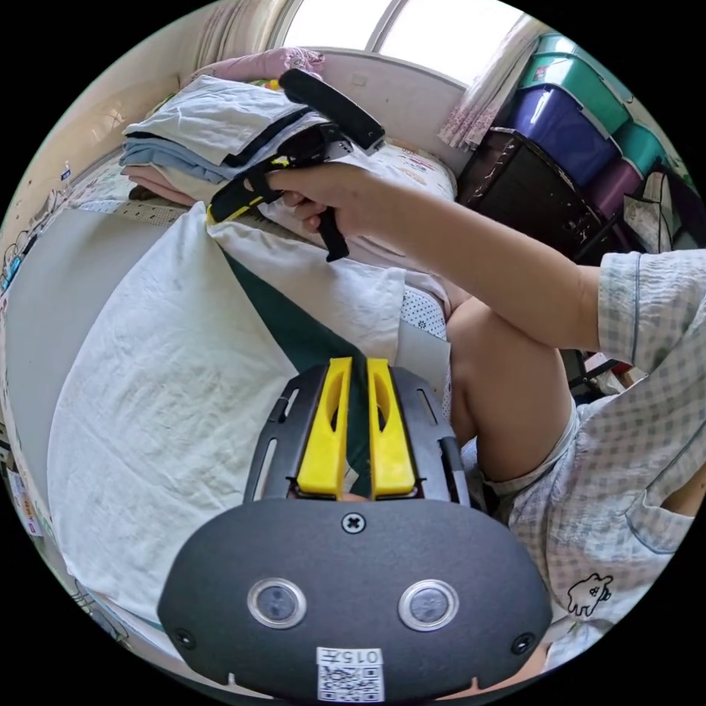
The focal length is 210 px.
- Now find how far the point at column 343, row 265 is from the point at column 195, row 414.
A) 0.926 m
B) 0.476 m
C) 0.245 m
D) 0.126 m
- C
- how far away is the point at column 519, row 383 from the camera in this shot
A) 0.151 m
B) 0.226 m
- B
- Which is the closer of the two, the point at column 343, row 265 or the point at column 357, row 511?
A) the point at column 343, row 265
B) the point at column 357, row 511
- B
